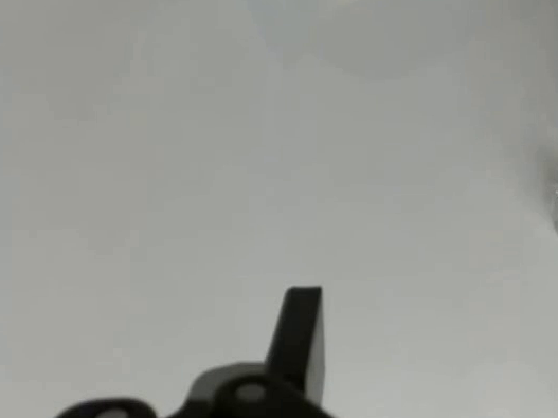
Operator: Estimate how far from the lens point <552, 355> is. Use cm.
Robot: 44.1 cm
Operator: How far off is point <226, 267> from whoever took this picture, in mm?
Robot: 380 mm
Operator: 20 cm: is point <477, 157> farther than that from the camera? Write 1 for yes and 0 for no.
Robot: 1
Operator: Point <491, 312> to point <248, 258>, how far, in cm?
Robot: 14.3 cm
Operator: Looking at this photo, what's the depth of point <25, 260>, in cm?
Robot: 35.7 cm
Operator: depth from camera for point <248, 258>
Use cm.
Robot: 38.1 cm
